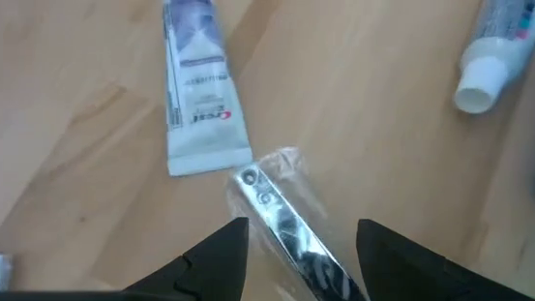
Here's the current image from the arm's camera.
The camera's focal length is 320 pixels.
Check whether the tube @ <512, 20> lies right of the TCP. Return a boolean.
true

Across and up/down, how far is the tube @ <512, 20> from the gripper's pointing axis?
right: 93 millimeters and up: 72 millimeters

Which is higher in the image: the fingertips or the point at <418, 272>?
the fingertips

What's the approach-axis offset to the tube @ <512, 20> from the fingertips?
approximately 58 millimeters

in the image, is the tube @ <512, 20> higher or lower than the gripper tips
higher

